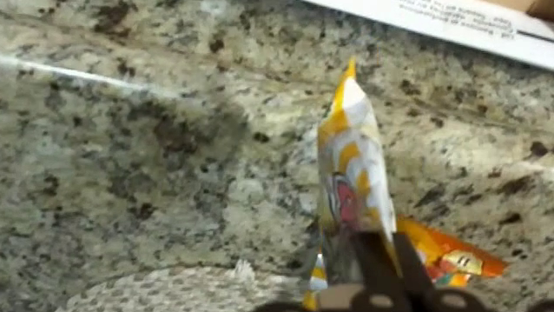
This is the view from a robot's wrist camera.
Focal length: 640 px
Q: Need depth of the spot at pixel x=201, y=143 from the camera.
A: Roughly 305 mm from the viewpoint.
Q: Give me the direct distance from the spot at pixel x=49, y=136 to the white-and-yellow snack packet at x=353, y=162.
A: Best guess: 192 mm.
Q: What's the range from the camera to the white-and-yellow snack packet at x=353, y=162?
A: Around 174 mm.
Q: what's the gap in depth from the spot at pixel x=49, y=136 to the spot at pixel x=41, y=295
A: 115 mm more distance.
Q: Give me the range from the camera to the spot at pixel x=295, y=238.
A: The camera is 350 mm from the spot at pixel x=295, y=238.
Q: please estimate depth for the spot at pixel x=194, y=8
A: Roughly 346 mm.
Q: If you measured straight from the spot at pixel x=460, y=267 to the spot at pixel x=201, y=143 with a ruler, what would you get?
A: ~148 mm
